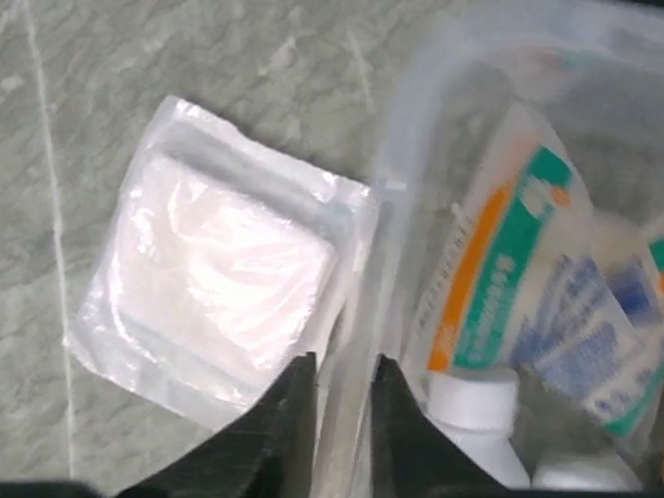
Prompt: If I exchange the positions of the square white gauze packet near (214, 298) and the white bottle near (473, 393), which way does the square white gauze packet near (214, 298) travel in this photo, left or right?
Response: Right.

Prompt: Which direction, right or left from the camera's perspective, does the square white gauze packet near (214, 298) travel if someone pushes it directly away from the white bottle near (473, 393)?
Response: Left.

